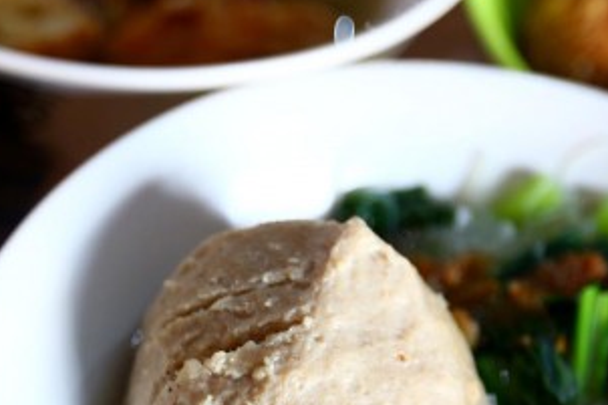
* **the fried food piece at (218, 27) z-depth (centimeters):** 39
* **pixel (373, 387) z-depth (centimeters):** 29
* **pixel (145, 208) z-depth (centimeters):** 32
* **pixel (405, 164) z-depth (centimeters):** 35
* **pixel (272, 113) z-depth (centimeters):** 33
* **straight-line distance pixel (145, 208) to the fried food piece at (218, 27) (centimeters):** 8
